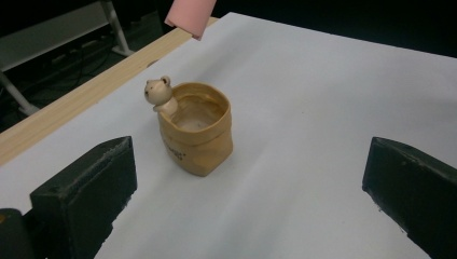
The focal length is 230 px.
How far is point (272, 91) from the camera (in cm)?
37.3
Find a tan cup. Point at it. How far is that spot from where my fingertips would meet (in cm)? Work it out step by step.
Where the fingertips would meet: pixel (248, 145), depth ≈ 11.4 cm
Tan cup: pixel (205, 152), depth ≈ 23.7 cm
Forward = object depth - fingertip depth = 23.7 - 11.4 = 12.3 cm
Right of the fingertips ≈ -3.3 cm
Down from the fingertips ≈ 1.6 cm
Straight-line distance = sqrt(forward^2 + right^2 + down^2) = sqrt(12.3^2 + (-3.3)^2 + 1.6^2) = 12.8 cm
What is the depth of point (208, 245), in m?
0.221
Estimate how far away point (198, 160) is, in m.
0.243
